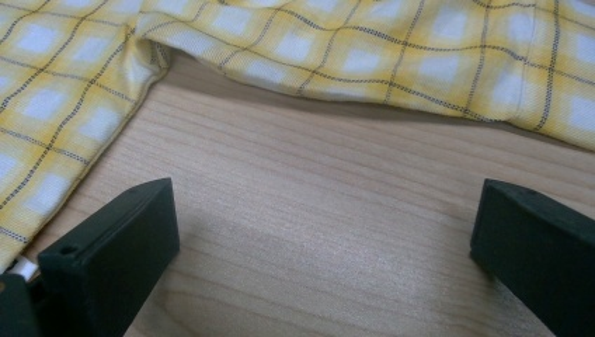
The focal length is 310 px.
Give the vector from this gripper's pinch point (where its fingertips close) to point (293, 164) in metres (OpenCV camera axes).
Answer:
(-0.010, -0.008, -0.004)

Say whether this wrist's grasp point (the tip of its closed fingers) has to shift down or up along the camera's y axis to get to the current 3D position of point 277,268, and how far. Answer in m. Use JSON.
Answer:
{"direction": "down", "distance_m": 0.024}

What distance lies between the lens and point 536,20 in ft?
0.398

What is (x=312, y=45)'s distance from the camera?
5.05 inches

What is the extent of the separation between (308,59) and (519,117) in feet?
0.270

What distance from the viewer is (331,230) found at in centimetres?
9.7

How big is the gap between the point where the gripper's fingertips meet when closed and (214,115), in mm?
49

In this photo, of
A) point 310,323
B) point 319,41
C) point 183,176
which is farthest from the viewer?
point 319,41

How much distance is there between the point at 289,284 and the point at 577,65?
0.134m

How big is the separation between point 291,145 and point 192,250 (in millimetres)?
49

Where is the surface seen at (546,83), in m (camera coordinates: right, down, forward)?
(0.093, -0.031, 0.112)

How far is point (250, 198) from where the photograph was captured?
0.103 m

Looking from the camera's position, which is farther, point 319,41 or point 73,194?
point 319,41

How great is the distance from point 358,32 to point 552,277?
105mm

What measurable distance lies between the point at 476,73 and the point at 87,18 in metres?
0.165

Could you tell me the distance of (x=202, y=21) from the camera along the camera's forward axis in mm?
129

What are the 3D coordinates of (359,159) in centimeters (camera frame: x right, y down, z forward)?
(2.2, -0.3, 10.9)

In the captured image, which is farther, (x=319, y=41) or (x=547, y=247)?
(x=319, y=41)

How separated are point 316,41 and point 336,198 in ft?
0.228

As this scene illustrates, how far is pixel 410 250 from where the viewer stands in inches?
3.71

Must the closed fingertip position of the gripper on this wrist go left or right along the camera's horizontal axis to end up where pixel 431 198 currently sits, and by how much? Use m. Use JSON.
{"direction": "right", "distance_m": 0.036}

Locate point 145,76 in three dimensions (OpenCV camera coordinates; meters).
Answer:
(-0.062, -0.037, 0.124)

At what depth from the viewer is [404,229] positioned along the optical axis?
9.7 cm

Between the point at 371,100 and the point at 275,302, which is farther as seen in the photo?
the point at 371,100

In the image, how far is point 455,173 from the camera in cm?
10.6

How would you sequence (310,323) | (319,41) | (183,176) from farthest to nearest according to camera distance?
(319,41) → (183,176) → (310,323)

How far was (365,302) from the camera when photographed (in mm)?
88
